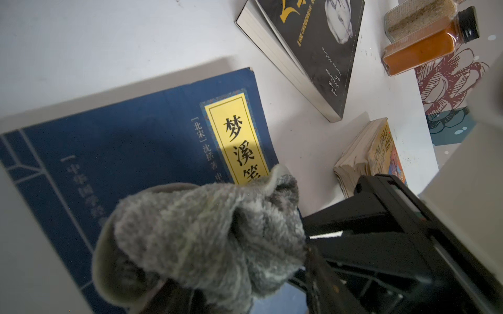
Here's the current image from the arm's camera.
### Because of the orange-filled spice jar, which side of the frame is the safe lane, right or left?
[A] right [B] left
B

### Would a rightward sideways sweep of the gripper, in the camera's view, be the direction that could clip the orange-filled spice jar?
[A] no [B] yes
B

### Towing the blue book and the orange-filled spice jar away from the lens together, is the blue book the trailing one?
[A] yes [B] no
A

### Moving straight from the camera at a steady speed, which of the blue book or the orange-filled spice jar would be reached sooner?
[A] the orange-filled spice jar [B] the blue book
B

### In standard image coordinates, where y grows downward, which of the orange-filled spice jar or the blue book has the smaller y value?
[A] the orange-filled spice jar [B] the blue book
A

